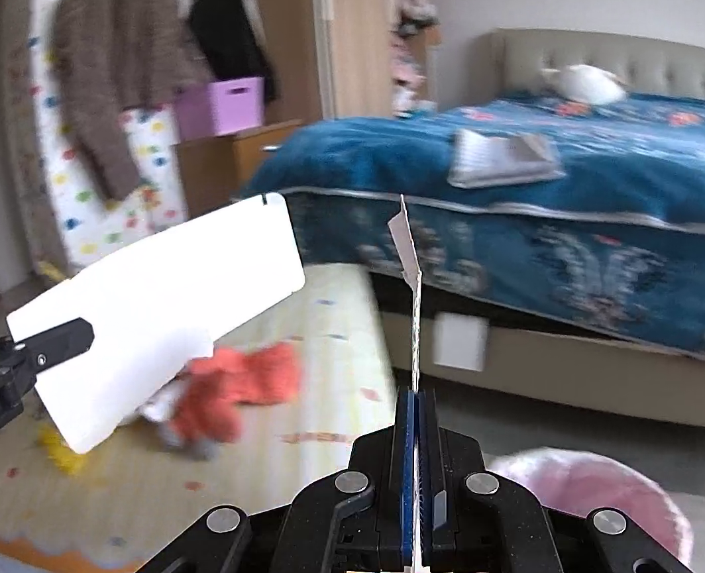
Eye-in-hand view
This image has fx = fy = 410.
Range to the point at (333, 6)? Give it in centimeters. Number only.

148

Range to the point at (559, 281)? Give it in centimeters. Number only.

53

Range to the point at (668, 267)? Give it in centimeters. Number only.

43

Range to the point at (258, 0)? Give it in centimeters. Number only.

152

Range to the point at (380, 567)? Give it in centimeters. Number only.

6

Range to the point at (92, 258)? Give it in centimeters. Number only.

143

